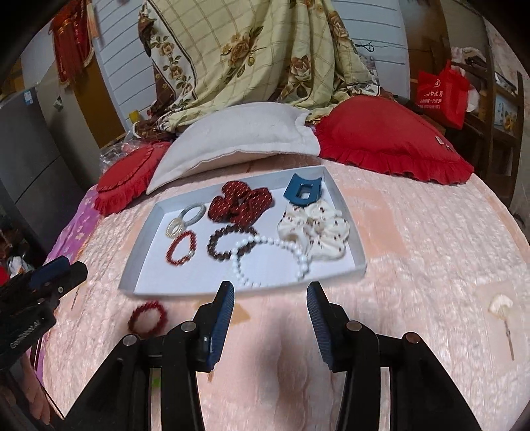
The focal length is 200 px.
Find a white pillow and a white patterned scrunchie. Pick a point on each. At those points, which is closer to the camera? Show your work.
White pillow: at (247, 132), depth: about 36.9 cm
White patterned scrunchie: at (319, 228), depth: about 24.0 cm
Depths: 24.0 < 36.9
Closer to the camera: white patterned scrunchie
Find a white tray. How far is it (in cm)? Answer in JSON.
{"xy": [148, 276], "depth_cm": 28.8}
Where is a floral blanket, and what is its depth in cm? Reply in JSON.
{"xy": [207, 74], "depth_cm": 69.6}
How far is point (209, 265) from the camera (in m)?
0.276
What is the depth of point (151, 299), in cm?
24.4
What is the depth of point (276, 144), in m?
0.358
